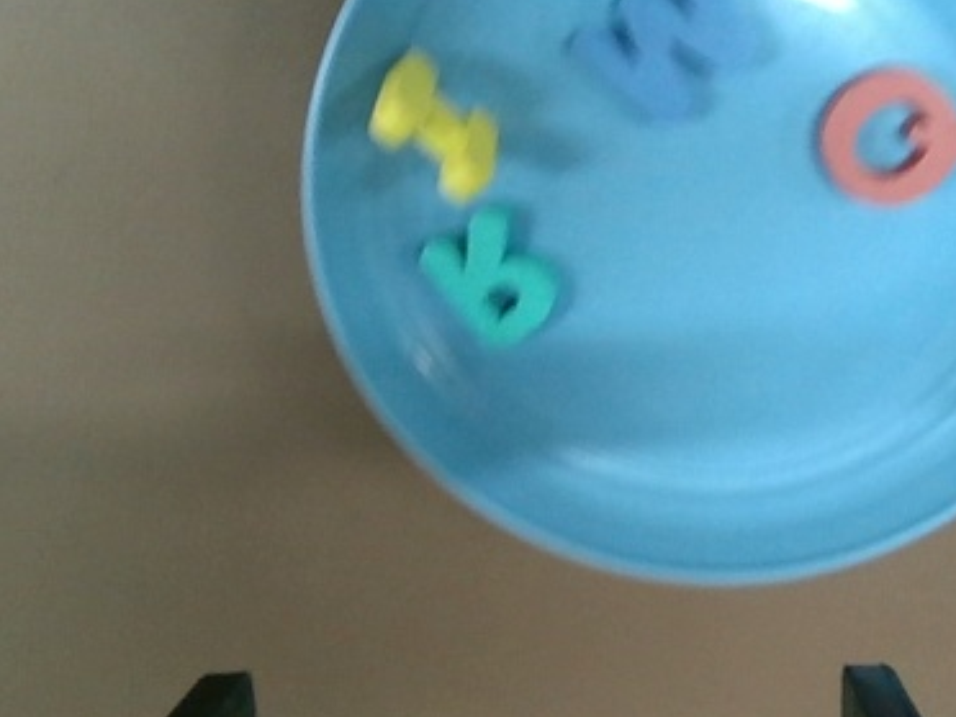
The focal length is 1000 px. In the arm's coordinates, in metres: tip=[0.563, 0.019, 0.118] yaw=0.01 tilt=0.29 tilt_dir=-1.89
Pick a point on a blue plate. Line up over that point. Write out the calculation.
Blue plate: pixel (779, 368)
Where the gripper would land: (614, 376)
Error right in the image ≈ 0.045 m
Error up in the image ≈ 0.004 m
Image right, in the arm's axes = (cos(yaw), sin(yaw)) = (cos(0.01), sin(0.01)) = (1.000, 0.010)
Image up, in the arm's axes = (-sin(yaw), cos(yaw)) = (-0.010, 1.000)
Move = error right × image right + error up × image up = 0.045 × (1.000, 0.010) + 0.004 × (-0.010, 1.000) = (0.045, 0.004) m
New position = tip + move = (0.563, 0.019) + (0.045, 0.004) = (0.608, 0.023) m
Distance to move = √(0.045² + 0.004²) = 0.045 m
Lined up already (within 0.02 m)? 0.045 ≥ 0.02, so no
